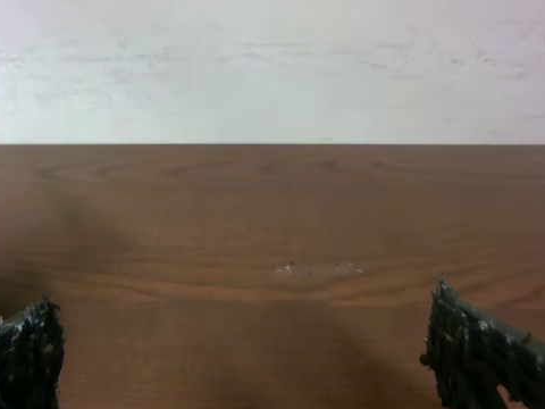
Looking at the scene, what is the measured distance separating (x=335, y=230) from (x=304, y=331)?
140 mm

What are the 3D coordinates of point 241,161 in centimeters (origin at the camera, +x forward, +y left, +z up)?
(54.7, 4.7, 6.3)

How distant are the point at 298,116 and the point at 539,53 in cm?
35.5

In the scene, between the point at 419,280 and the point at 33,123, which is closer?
the point at 419,280

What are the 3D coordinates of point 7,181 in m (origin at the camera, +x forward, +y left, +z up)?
(0.505, 0.390, 0.034)

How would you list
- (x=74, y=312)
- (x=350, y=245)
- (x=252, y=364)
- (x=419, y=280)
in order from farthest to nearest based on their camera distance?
(x=350, y=245), (x=419, y=280), (x=74, y=312), (x=252, y=364)

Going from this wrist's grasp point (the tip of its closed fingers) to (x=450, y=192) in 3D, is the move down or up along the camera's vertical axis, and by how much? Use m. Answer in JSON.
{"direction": "up", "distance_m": 0.049}

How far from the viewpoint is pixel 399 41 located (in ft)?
1.787

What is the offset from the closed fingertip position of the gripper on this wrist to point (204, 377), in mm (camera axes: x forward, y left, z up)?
(163, 39, -89)

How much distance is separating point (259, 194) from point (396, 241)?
0.170 metres

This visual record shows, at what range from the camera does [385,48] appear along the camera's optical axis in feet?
1.801

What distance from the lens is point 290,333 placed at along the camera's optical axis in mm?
291

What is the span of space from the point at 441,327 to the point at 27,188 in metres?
0.556

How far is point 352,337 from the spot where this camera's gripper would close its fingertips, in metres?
0.218

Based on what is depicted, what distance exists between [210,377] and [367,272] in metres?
0.172

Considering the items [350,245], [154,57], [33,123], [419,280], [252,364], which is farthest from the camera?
[33,123]

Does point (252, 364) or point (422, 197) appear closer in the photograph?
point (252, 364)

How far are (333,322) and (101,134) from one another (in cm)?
48.8

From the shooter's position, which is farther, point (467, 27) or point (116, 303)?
point (467, 27)

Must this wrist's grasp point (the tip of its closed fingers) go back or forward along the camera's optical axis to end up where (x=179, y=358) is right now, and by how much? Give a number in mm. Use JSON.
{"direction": "forward", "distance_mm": 176}

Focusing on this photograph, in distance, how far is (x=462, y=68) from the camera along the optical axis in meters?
0.570

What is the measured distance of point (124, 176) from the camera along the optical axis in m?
0.511

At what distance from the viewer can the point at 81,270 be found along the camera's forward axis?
349mm

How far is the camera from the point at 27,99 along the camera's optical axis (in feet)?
1.815

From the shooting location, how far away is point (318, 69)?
1.834ft

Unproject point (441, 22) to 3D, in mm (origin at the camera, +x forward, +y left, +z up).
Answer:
(535, -235, 256)

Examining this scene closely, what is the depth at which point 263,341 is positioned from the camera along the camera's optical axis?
28.5 cm
